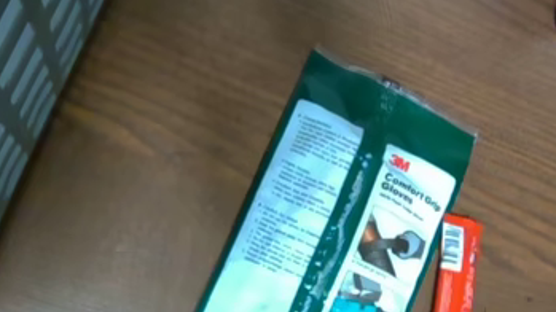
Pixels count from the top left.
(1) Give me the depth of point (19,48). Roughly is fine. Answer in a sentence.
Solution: In camera coordinates, point (19,48) has a depth of 0.20 m.
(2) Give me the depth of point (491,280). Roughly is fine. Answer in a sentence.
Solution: In camera coordinates, point (491,280) has a depth of 0.37 m.
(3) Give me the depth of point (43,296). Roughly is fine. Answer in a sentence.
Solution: In camera coordinates, point (43,296) has a depth of 0.31 m.
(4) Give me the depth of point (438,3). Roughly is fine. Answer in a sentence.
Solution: In camera coordinates, point (438,3) has a depth of 0.41 m.
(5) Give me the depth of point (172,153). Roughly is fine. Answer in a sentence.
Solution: In camera coordinates, point (172,153) has a depth of 0.34 m.
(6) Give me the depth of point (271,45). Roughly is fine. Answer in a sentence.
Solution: In camera coordinates, point (271,45) has a depth of 0.38 m.
